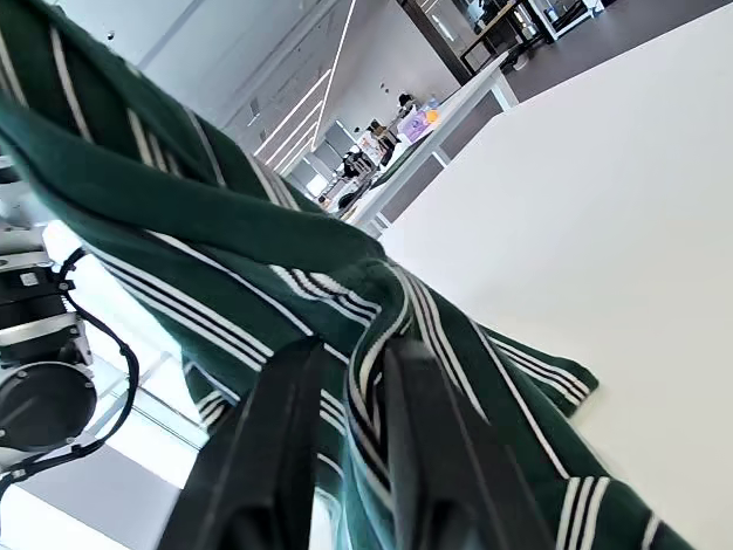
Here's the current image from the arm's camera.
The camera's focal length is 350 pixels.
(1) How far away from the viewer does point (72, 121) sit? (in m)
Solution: 0.090 m
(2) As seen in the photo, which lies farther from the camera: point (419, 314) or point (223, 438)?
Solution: Point (419, 314)
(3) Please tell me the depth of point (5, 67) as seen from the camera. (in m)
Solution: 0.082 m
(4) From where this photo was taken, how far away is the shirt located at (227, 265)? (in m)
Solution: 0.101 m
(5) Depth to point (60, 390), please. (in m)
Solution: 0.249 m
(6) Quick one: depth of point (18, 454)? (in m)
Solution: 0.240 m
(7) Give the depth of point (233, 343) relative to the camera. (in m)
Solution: 0.107 m
